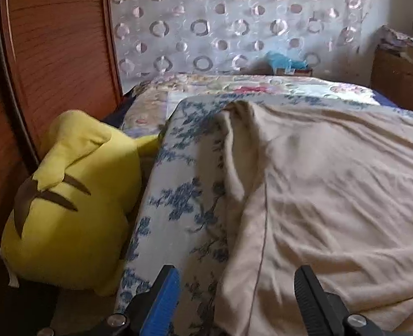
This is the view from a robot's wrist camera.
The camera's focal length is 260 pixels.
the beige garment at (367,213) depth estimate = 0.17m.
the bed at (181,187) range from camera = 0.23m.
the yellow plush toy at (69,204) camera distance = 0.37m.
distance camera to the patterned curtain at (235,1) = 1.69m.
real distance the bed at (181,187) to the beige garment at (367,213) = 0.16m.
